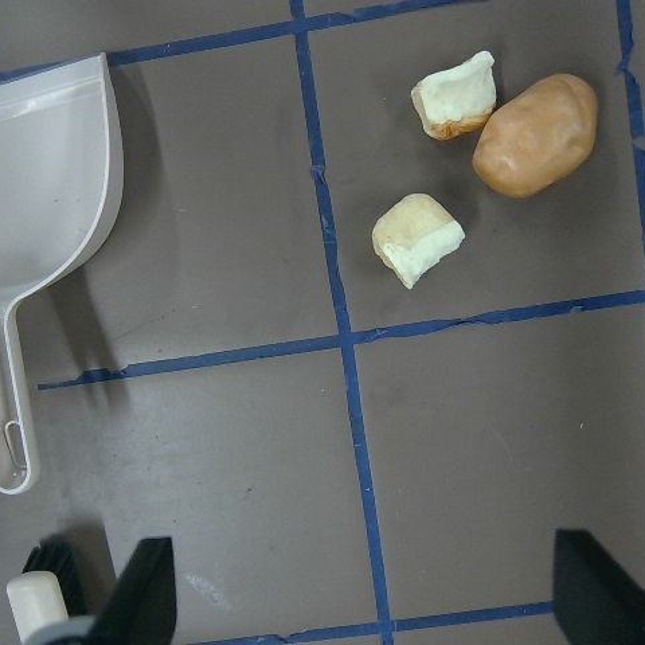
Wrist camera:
Give the distance from the end effector fingertips to the dustpan handle.
34.8 centimeters
